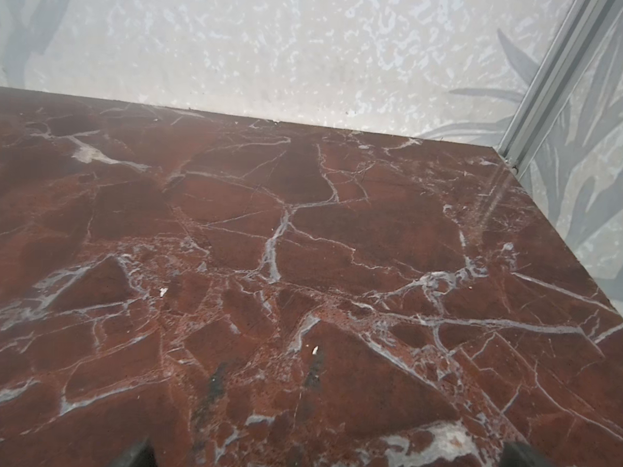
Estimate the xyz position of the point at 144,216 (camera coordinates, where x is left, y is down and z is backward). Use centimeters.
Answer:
(12.5, -1.1, -27.0)

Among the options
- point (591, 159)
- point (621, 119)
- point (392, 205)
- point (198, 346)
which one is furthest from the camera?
point (591, 159)

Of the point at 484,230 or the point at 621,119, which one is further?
the point at 621,119

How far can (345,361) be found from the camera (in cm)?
20.4

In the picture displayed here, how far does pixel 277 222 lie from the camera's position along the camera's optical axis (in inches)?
11.19

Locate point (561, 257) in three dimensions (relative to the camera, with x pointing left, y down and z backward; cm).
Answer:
(-22.4, 2.0, -30.3)

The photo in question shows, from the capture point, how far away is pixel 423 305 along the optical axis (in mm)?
242

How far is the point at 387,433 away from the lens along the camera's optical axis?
0.177 m

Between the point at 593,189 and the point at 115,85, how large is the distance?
540mm

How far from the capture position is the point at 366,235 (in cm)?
28.8

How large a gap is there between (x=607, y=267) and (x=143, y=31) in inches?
21.00

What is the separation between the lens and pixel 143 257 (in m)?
0.241

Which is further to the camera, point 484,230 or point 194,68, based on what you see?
point 194,68

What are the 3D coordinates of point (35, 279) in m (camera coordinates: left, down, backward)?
(0.167, 0.027, -0.218)

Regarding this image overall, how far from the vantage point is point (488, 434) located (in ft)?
0.600

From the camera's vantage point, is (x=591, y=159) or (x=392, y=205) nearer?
(x=392, y=205)

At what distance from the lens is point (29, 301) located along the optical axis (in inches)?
8.13

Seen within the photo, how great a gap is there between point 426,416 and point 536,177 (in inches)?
15.21

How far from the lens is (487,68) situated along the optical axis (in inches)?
16.66

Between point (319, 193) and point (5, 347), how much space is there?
233 mm

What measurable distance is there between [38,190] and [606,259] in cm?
51.7

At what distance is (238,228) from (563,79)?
402 millimetres

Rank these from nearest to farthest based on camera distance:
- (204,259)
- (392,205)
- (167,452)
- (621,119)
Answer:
(167,452) → (204,259) → (392,205) → (621,119)
